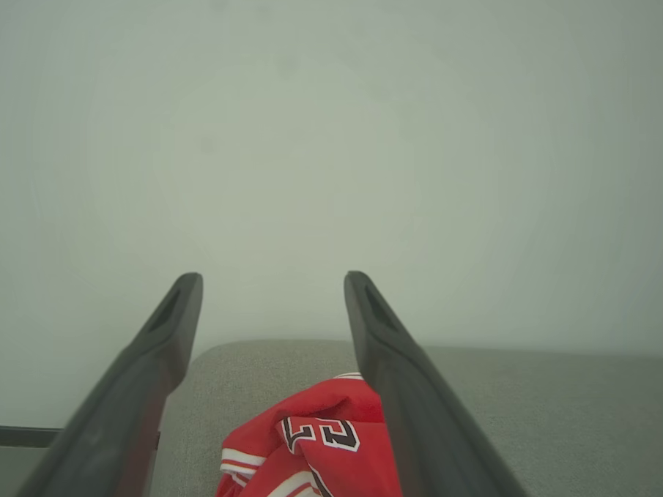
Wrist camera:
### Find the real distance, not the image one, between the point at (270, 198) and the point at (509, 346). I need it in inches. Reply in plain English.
The real-world distance between the point at (270, 198) and the point at (509, 346) is approximately 19.5 in.

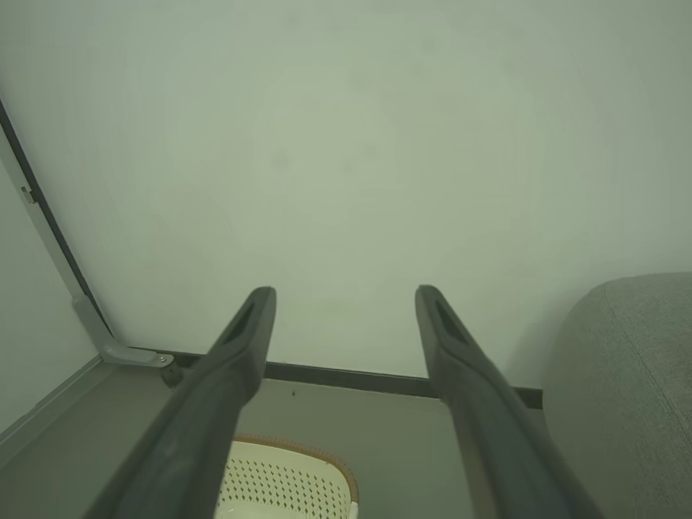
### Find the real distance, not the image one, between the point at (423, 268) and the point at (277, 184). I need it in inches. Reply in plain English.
The real-world distance between the point at (423, 268) and the point at (277, 184) is approximately 11.3 in.

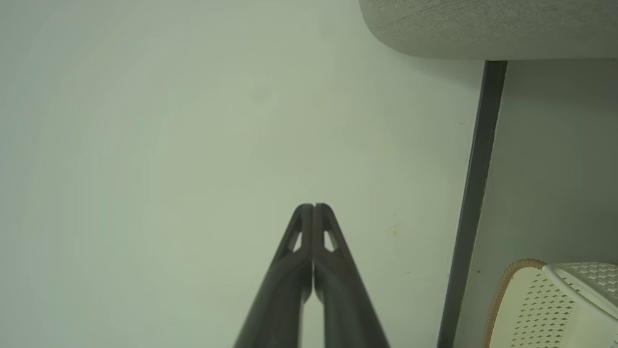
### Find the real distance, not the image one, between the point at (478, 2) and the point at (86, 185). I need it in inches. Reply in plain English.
The real-world distance between the point at (478, 2) and the point at (86, 185) is approximately 25.8 in.

